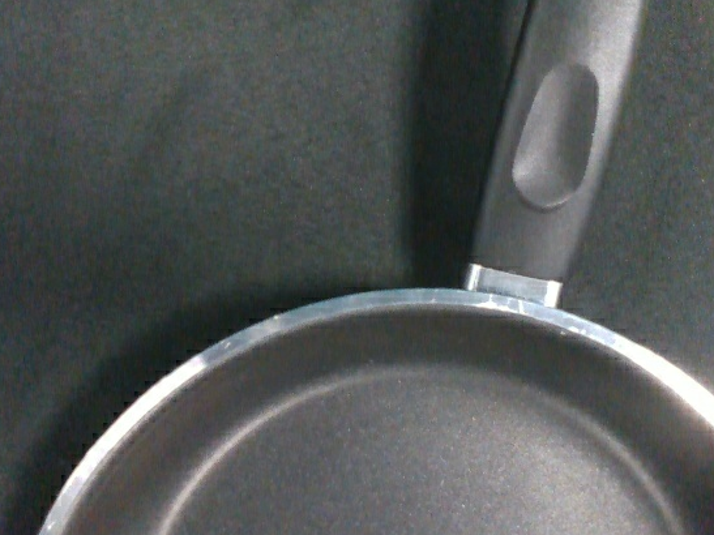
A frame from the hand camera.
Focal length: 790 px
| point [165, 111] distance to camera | 26 cm. |
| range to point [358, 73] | 26 cm. |
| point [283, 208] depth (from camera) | 26 cm. |
